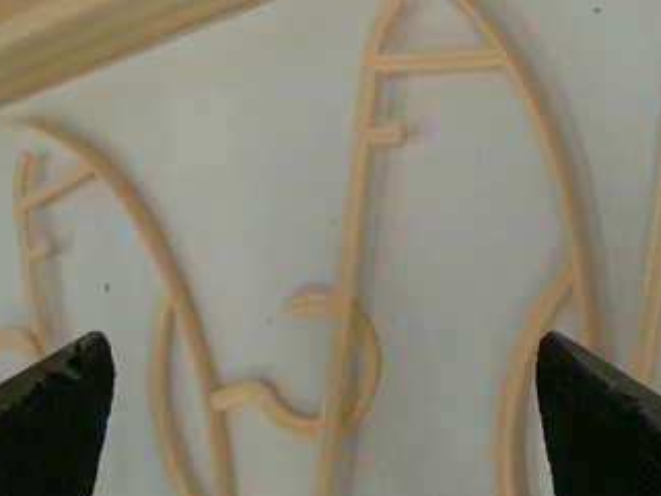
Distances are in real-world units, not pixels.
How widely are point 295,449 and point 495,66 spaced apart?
0.191 metres

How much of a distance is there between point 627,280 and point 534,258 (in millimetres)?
37

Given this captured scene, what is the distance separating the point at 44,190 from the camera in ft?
1.581

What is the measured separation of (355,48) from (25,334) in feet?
0.827

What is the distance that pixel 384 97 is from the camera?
1.224 ft

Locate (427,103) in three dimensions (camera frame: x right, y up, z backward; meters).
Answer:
(0.044, 0.065, -0.361)

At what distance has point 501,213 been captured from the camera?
1.094 ft

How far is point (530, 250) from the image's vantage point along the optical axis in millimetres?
324

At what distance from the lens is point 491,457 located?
0.319m

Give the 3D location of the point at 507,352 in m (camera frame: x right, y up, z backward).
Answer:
(0.071, -0.042, -0.323)

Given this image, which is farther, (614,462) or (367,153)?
(367,153)

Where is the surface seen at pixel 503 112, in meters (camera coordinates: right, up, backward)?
(0.074, 0.058, -0.341)

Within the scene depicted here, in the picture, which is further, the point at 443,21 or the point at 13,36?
the point at 13,36

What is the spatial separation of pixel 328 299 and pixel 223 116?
119mm

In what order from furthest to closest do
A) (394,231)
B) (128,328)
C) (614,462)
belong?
1. (128,328)
2. (394,231)
3. (614,462)

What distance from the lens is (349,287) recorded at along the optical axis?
363mm

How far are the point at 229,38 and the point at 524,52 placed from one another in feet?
0.540

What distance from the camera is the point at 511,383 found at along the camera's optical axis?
31.9 centimetres

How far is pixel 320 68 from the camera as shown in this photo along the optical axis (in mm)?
394

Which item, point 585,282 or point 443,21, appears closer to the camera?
point 585,282

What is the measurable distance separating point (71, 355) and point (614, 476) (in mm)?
84

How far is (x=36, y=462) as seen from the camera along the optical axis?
0.110 meters

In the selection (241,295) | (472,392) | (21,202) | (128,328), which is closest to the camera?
(472,392)
